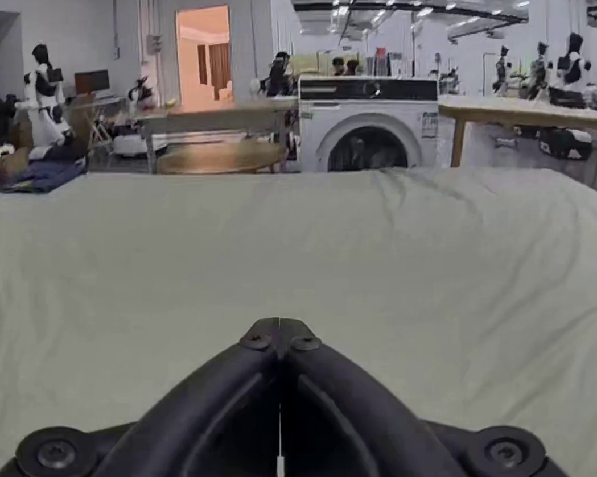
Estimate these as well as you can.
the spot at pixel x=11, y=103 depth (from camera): 108.6 inches
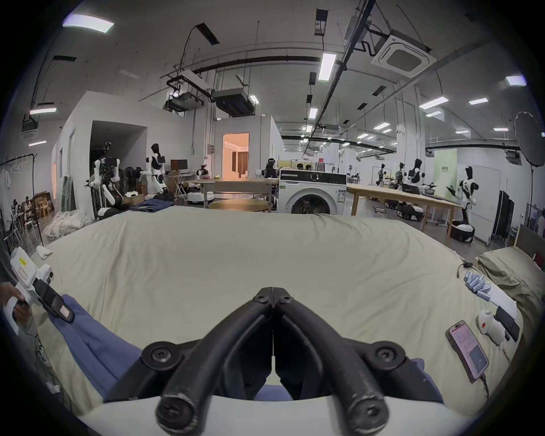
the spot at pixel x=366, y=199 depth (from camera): 221.7 inches
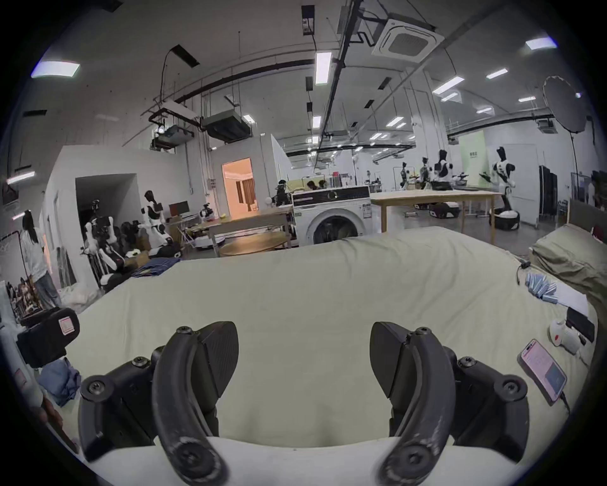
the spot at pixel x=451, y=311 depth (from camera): 11.6 inches
